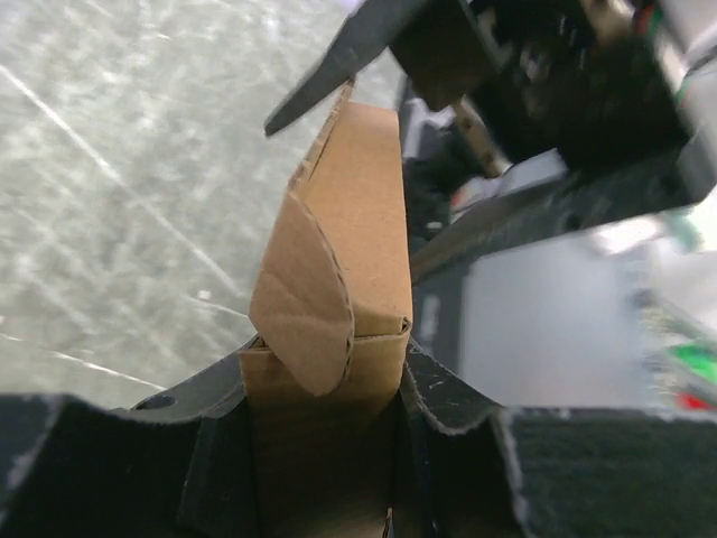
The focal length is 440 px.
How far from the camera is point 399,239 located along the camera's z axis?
0.105 m

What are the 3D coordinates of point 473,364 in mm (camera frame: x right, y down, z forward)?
(134, 107, 504)

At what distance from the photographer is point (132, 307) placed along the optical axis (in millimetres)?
345

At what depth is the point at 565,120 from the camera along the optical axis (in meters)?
0.171

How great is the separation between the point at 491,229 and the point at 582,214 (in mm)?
33

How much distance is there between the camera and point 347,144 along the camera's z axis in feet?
0.464

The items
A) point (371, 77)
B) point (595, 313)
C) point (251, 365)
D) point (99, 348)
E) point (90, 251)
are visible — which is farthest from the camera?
point (595, 313)

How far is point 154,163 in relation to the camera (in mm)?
401

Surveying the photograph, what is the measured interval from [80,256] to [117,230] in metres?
0.036

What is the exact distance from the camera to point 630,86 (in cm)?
14.8

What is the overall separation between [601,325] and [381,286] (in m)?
0.700

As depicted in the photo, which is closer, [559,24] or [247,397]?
[247,397]

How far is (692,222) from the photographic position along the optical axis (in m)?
0.637

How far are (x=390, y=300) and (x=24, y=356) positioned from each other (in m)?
0.320

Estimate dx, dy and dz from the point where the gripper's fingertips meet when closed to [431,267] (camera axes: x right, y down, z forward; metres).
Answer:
(0.037, -0.020, 0.036)

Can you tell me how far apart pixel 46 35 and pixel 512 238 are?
45.6cm

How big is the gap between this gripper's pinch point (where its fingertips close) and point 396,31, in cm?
10.9

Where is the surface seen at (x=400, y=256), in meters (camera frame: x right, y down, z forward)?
(0.010, -0.004, 0.100)

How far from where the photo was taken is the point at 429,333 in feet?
1.595

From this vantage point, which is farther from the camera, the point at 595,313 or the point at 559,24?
the point at 595,313

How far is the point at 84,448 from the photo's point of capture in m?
0.033

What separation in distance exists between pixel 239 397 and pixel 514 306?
0.553 metres

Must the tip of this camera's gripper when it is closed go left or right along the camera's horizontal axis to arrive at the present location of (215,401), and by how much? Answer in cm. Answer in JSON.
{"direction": "left", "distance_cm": 2.0}

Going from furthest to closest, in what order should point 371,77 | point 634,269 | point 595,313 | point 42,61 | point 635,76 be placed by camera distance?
point 634,269
point 595,313
point 371,77
point 42,61
point 635,76

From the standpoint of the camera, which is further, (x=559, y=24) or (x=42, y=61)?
(x=42, y=61)

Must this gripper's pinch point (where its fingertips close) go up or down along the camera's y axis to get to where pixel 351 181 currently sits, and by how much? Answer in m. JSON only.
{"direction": "up", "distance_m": 0.043}

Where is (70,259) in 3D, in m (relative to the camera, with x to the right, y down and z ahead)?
(-0.222, -0.010, 0.335)
